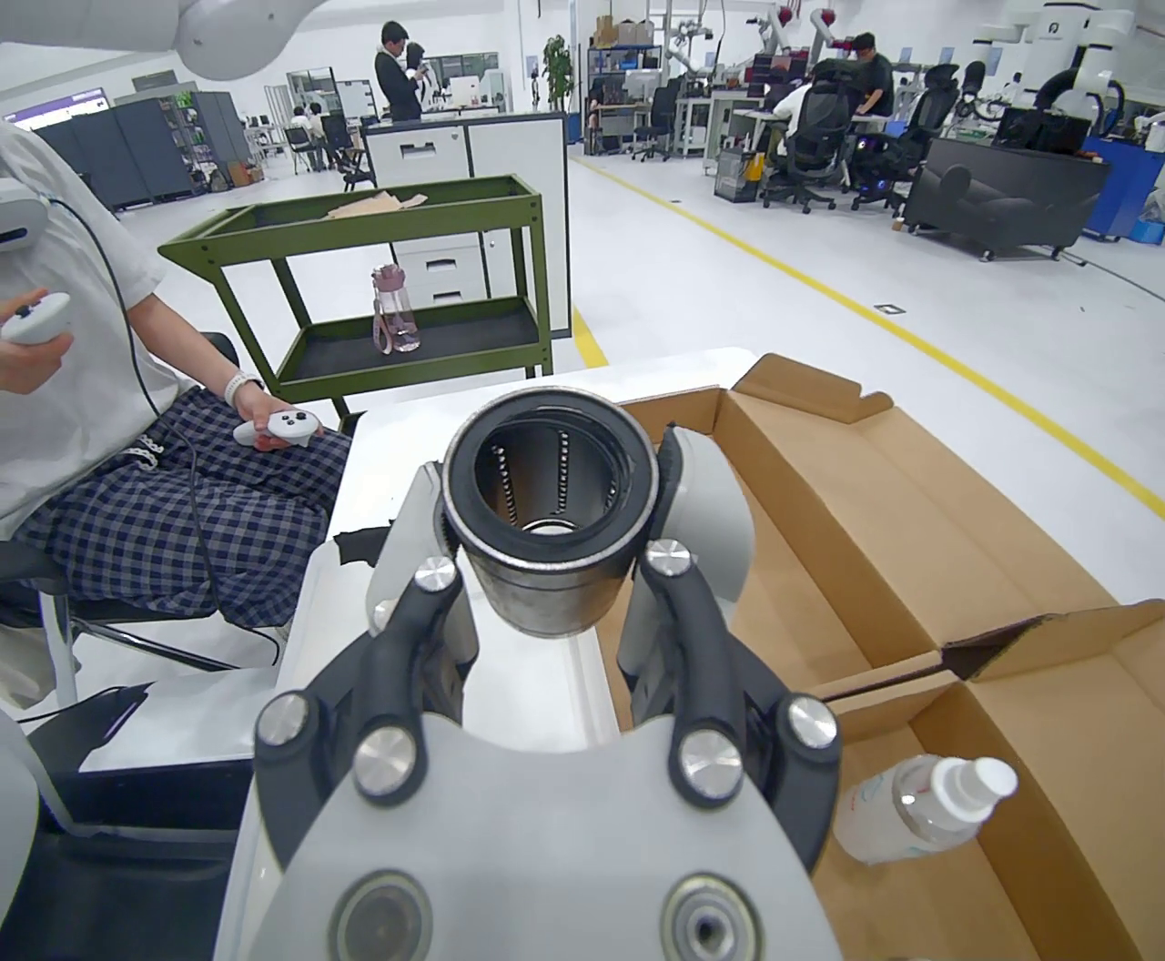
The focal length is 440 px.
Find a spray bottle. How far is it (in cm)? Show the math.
Location: (919, 806)
Endpoints: (914, 757), (937, 853)
Span in pixels = √((937 − 914)² + (853 − 757)²) = 99 px
Actual span ≈ 4.3 cm
Distance = focal length × actual span / span in pixels = 440 × 4.3 / 99 = 19.1 cm
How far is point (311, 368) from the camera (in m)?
1.084
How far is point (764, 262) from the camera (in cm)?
261.6
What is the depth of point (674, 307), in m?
2.216
